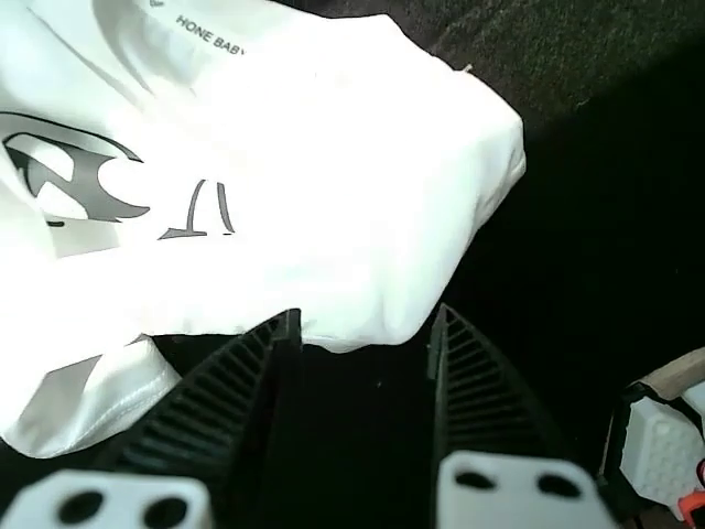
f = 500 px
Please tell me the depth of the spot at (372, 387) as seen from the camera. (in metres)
0.257 metres.

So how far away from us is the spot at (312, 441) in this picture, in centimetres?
26.6 centimetres.

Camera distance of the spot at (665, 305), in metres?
0.245 metres.

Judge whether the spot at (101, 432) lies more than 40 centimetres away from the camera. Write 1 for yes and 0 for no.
0

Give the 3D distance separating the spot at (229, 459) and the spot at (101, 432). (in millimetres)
161 millimetres.

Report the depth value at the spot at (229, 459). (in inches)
3.3 inches.

